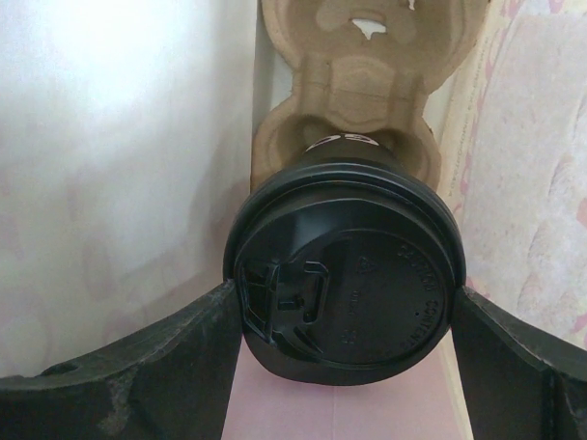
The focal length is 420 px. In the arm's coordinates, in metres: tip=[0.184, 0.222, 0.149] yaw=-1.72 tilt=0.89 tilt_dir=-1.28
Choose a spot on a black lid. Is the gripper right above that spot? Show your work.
Black lid: pixel (344, 265)
Where the gripper would land: (346, 287)
Error right in the picture ~ -0.006 m
Error up in the picture ~ 0.015 m
Picture right, in the arm's axes = (cos(yaw), sin(yaw)) = (cos(-1.72), sin(-1.72)) = (-0.149, -0.989)
Picture up, in the arm's axes = (-sin(yaw), cos(yaw)) = (0.989, -0.149)
Move = error right * picture right + error up * picture up = -0.006 * (-0.149, -0.989) + 0.015 * (0.989, -0.149) = (0.016, 0.004) m
Target = tip + move = (0.184, 0.222) + (0.016, 0.004) = (0.200, 0.226) m
Distance to move = sqrt(0.016**2 + 0.004**2) = 0.016 m
Lined up (within 0.02 m)? 0.016 < 0.02, so yes
